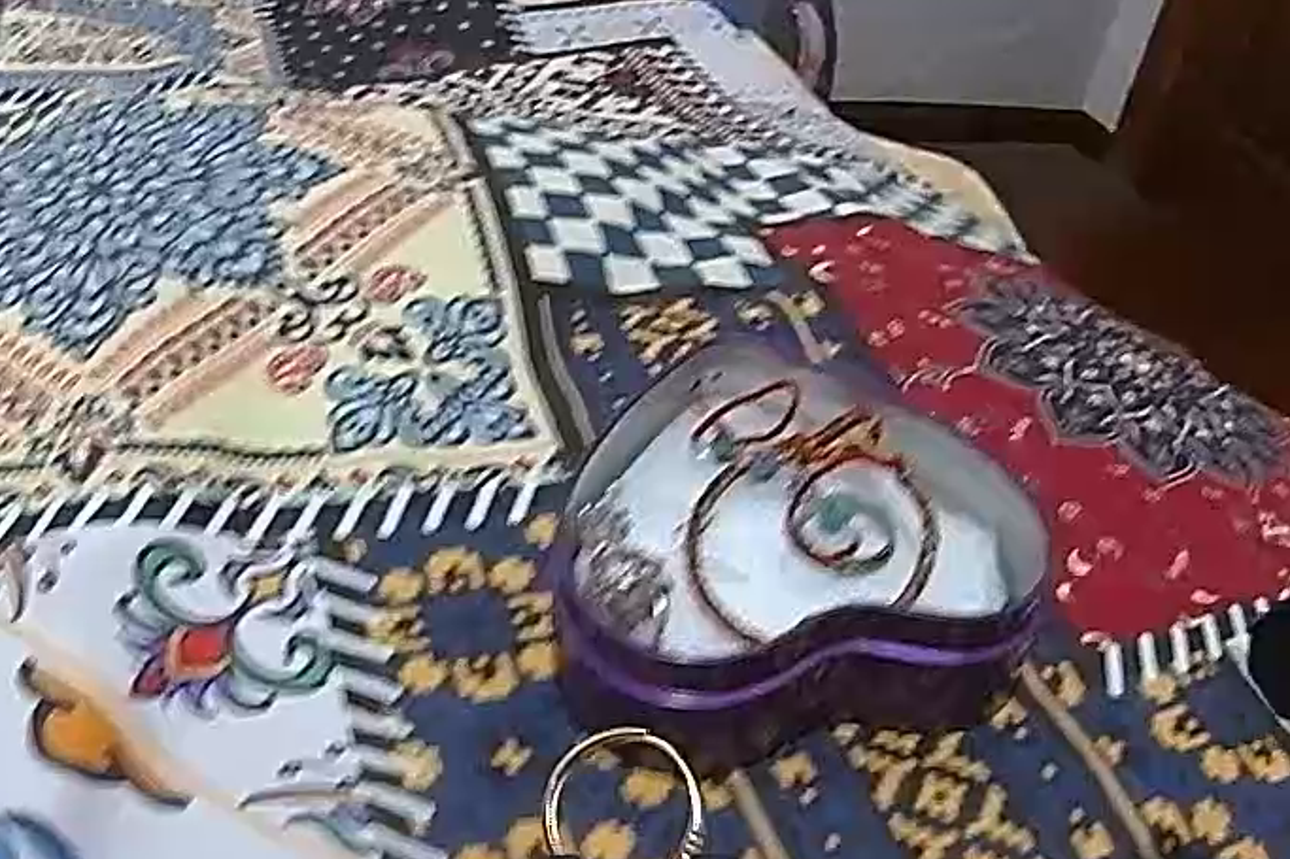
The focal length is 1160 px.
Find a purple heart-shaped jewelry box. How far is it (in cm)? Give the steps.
Position in the image: (854, 463)
Opposite edges: (573, 487), (1017, 660)
Size in the image = √((1017 − 573)² + (660 − 487)²) = 477 px
Actual size ≈ 9.4 cm
Depth = focal length × actual size / size in the image = 1160 × 9.4 / 477 = 22.9 cm
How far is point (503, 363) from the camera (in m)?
0.30
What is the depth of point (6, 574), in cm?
21.1
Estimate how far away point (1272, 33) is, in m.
1.60
